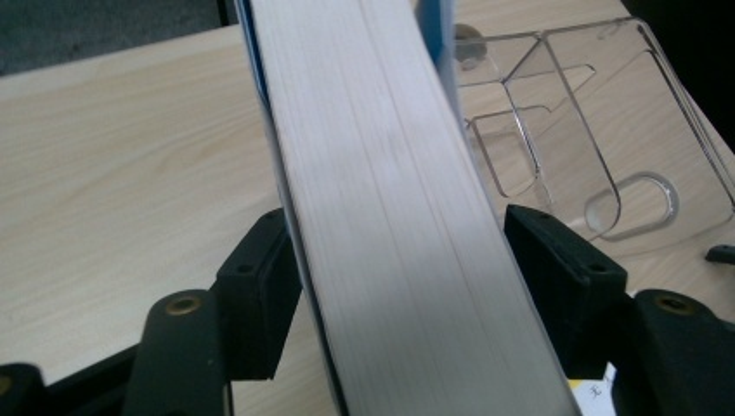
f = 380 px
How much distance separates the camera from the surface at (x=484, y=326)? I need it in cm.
6.8 centimetres.

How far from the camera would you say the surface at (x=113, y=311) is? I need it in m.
0.254 metres.

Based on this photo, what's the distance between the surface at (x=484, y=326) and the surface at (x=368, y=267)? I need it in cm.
2.3 centimetres.

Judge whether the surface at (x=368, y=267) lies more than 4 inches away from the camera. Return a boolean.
False

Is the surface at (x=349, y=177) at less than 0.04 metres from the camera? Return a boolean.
False

